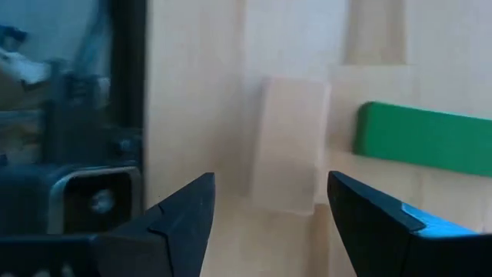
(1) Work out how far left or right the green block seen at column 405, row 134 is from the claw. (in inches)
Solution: About 2.3in to the right.
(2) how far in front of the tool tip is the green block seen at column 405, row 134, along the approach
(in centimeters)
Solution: The green block seen at column 405, row 134: 0.7cm.
